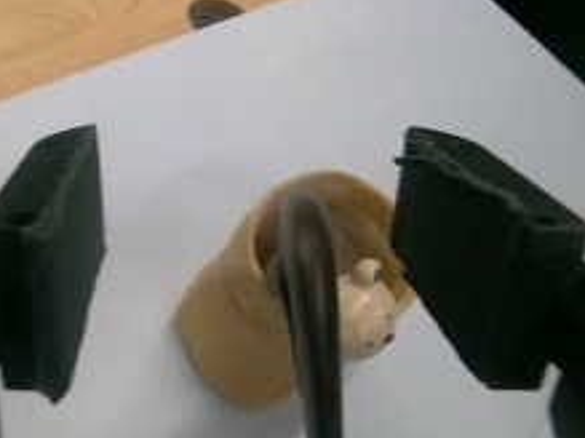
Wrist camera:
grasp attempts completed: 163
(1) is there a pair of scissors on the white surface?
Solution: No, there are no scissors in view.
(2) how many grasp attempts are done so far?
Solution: 163 grasp attempts have been completed.
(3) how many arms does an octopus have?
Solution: eight arms
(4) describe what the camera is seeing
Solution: A tan cup with a small cream bear-like figure sits on a white surface between two dark gripper fingers, with a dark curved rod in front of it and some wood in the corner.
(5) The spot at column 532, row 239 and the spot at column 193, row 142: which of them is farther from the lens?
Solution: Out of the spot at column 532, row 239 and the spot at column 193, row 142, the one further from the camera is the spot at column 193, row 142.
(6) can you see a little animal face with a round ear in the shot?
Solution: Yes, there's one.
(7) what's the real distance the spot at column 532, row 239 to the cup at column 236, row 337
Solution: Between the spot at column 532, row 239 and the cup at column 236, row 337, the distance is 15.2 cm.
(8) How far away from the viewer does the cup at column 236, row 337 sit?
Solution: The camera sees the cup at column 236, row 337 at a depth of 21.8 cm.
